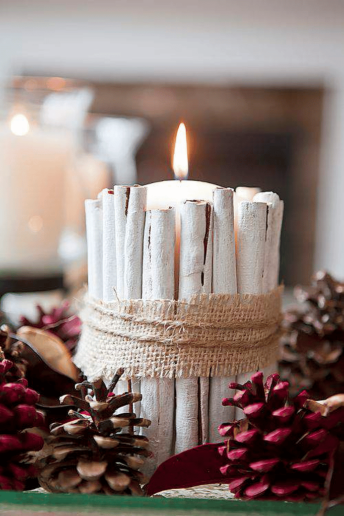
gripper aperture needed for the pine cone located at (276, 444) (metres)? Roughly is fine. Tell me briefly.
I'd say 0.05 metres.
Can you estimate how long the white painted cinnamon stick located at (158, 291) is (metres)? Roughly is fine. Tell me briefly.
I'd say 0.10 metres.
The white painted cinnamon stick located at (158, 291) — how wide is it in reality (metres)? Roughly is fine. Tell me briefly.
Best guess: 0.01 metres.
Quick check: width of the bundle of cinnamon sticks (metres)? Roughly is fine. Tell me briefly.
About 0.07 metres, judging by the image.
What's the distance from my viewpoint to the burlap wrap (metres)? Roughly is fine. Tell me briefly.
It's 0.35 metres away.
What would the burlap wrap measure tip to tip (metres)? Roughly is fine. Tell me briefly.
Best guess, 0.08 metres.
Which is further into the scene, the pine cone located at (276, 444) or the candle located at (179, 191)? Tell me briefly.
That would be the candle.
